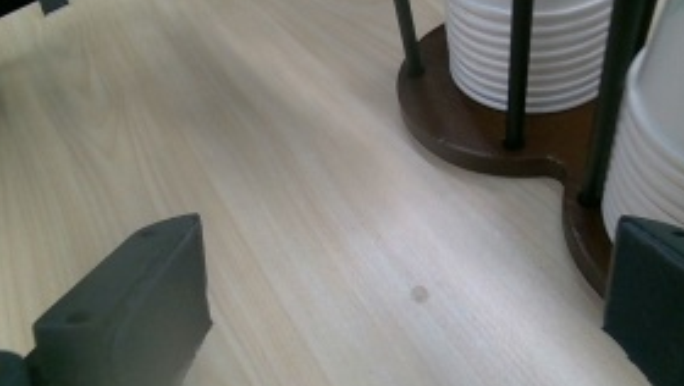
**Could you check which is nearer to the camera, the surface at (526, 155) or the surface at (206, 223)?**
The surface at (526, 155) is nearer.

**depth from camera for the flowered stacks near (563, 25)
Round it.**
Approximately 18 cm.

**Which is closest to the camera between the surface at (313, 274) and the surface at (309, 79)?**
The surface at (313, 274), I think.

**Give me the difference in range between the surface at (411, 272) and the surface at (94, 299), the first being farther. Round it.**
It's 12 cm farther away.

**Roughly how far is the surface at (526, 155) from the flowered stacks near (563, 25) in the actual scene? Round it.**
~5 cm

**How far is the surface at (150, 365) from where the picture was taken? Round it.**
Its depth is about 7 cm.

